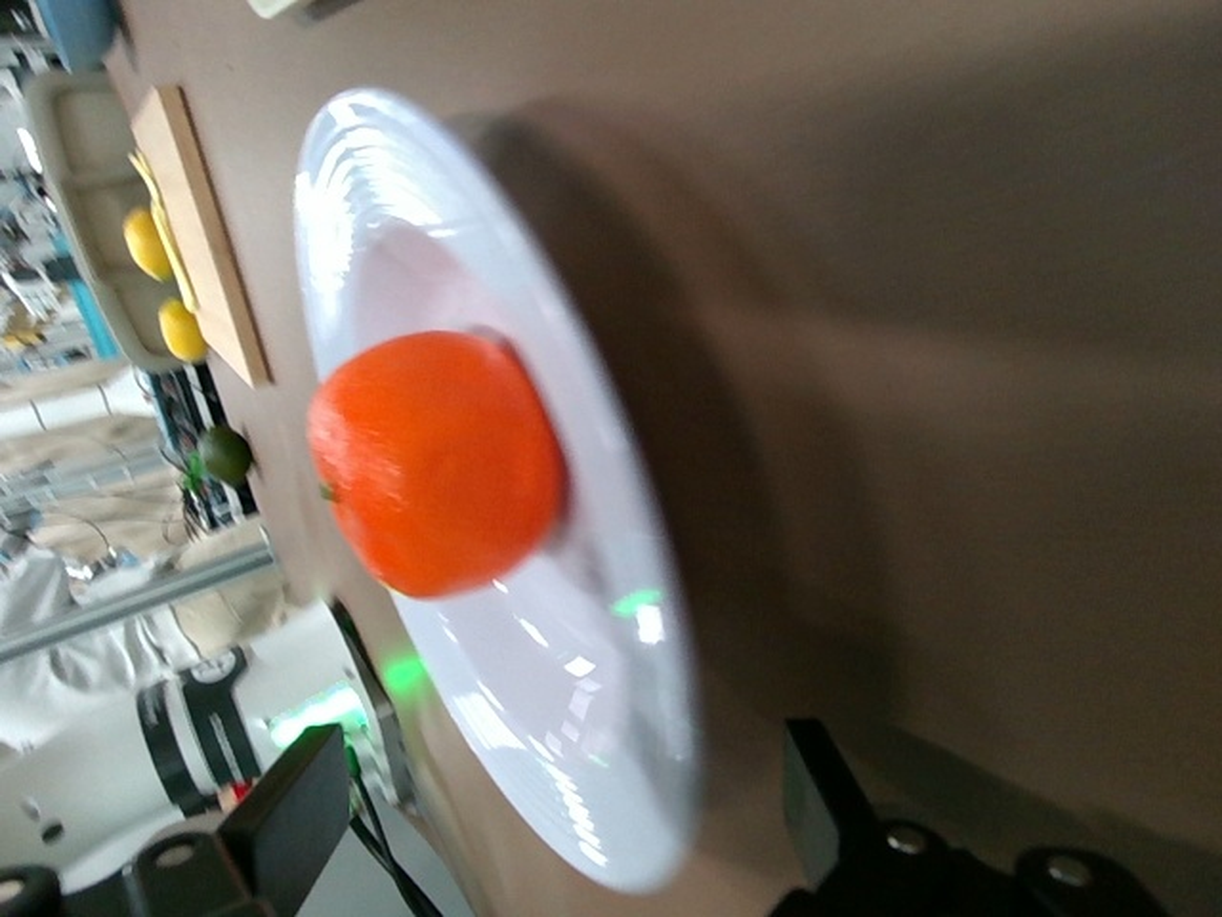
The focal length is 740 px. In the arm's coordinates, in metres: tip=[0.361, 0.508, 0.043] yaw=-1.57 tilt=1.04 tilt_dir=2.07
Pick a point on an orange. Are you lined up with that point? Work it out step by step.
Orange: pixel (436, 488)
Where the gripper would land if lowered vertically: (709, 652)
Offset right in the picture ≈ -0.048 m
Offset up in the picture ≈ 0.041 m
Picture right, in the arm's axes = (cos(yaw), sin(yaw)) = (cos(-1.57), sin(-1.57)) = (0.001, -1.000)
Picture up, in the arm's axes = (-sin(yaw), cos(yaw)) = (1.000, 0.001)
Move = offset right × picture right + offset up × picture up = -0.048 × (0.001, -1.000) + 0.041 × (1.000, 0.001) = (0.041, 0.048) m
Goal = tip + move = (0.361, 0.508) + (0.041, 0.048) = (0.402, 0.556) m
Distance to move = √(0.041² + 0.048²) = 0.063 m
Lined up (within 0.02 m)? 0.063 ≥ 0.02, so no
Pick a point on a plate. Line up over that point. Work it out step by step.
Plate: pixel (575, 652)
Where the gripper would land if lowered vertically: (709, 652)
Offset right in the picture ≈ -0.042 m
Offset up in the picture ≈ -0.026 m
Picture right, in the arm's axes = (cos(yaw), sin(yaw)) = (cos(-1.57), sin(-1.57)) = (0.001, -1.000)
Picture up, in the arm's axes = (-sin(yaw), cos(yaw)) = (1.000, 0.001)
Move = offset right × picture right + offset up × picture up = -0.042 × (0.001, -1.000) + (-0.026) × (1.000, 0.001) = (-0.026, 0.042) m
Goal = tip + move = (0.361, 0.508) + (-0.026, 0.042) = (0.335, 0.550) m
Distance to move = √((-0.026)² + 0.042²) = 0.049 m
Already lined up (within 0.02 m)? 0.049 ≥ 0.02, so no
